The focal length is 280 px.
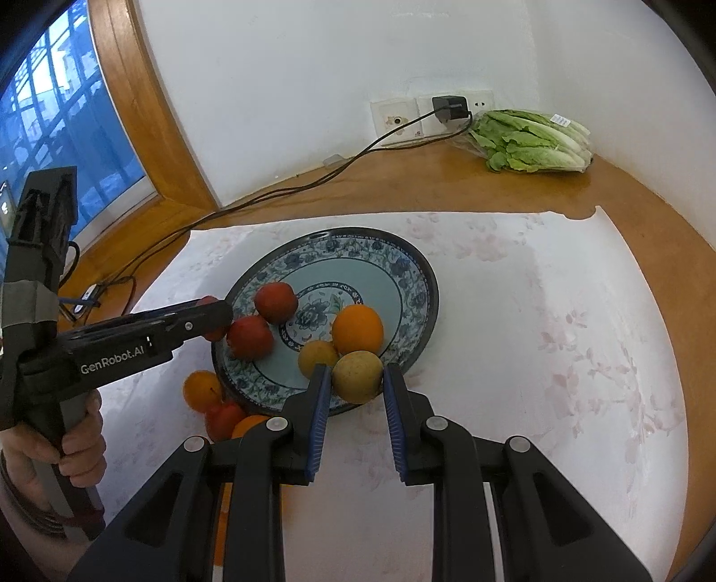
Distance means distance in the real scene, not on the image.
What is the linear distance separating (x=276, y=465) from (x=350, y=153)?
50.7cm

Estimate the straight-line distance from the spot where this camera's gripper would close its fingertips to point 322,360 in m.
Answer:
0.03

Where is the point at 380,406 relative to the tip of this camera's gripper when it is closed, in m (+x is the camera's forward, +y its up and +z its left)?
(0.024, -0.025, -0.012)

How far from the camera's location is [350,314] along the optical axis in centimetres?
16.2

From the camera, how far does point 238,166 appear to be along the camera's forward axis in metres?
0.42

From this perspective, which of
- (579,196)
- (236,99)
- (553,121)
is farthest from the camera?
(236,99)

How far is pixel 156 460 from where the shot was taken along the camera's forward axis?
0.15 meters

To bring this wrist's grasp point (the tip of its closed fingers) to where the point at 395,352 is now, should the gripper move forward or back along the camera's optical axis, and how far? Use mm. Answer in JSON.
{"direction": "forward", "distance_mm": 35}

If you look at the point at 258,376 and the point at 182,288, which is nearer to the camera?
the point at 258,376

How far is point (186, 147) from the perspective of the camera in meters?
0.36

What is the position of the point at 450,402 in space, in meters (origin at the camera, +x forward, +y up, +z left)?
(0.143, -0.058, -0.053)

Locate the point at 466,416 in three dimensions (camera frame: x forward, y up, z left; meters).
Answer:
(0.135, -0.064, -0.060)

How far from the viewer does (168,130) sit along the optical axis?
12.58 inches

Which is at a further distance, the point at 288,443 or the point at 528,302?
the point at 528,302

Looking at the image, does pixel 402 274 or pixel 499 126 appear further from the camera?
pixel 499 126

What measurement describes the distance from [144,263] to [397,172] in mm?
487

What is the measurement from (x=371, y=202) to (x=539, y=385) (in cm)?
27.6

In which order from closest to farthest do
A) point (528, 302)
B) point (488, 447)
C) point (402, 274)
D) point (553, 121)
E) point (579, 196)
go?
1. point (488, 447)
2. point (528, 302)
3. point (402, 274)
4. point (579, 196)
5. point (553, 121)

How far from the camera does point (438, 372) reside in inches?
6.19

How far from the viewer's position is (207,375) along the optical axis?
6.35 inches

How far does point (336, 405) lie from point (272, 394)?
0.153 ft

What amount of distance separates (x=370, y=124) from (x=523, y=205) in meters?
0.32

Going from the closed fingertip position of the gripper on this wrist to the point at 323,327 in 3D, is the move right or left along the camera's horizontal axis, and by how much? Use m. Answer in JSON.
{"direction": "left", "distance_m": 0.025}

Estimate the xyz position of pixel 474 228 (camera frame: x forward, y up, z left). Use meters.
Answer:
(0.239, 0.069, -0.110)

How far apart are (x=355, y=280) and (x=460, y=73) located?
48.6 cm

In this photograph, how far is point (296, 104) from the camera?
1.226 ft

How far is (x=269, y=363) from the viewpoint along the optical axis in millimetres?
184
